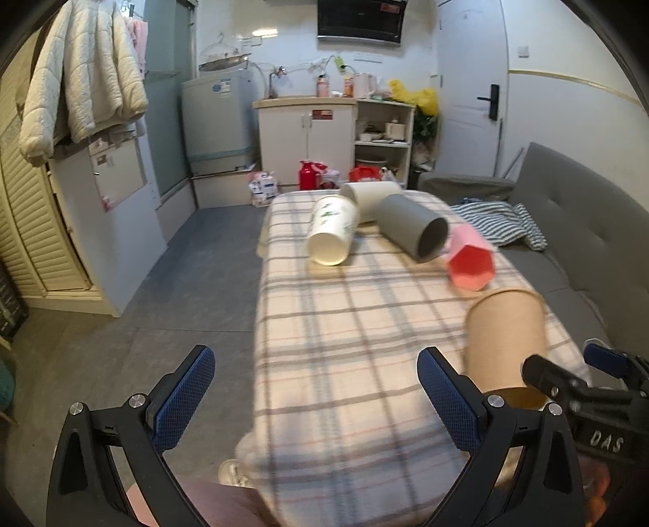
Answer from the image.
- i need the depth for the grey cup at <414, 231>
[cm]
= 30.4
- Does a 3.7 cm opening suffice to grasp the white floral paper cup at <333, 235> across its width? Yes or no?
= No
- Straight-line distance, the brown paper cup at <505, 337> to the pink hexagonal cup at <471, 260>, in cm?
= 15.5
